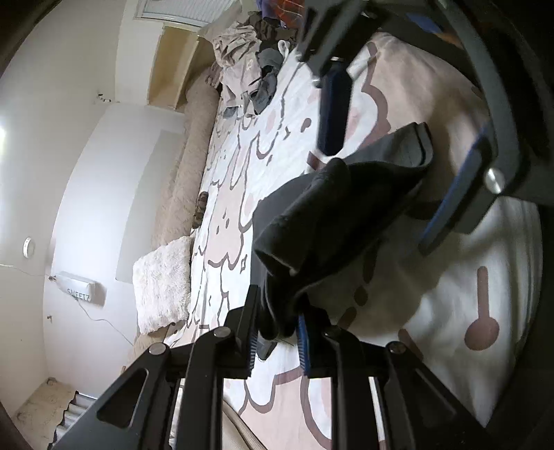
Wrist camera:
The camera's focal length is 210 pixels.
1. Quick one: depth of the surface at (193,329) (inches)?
24.6
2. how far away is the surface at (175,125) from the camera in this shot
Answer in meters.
1.378
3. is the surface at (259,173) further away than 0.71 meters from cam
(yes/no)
no
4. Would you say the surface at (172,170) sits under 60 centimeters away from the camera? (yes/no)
no
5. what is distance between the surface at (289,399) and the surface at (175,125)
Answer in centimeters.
178.1
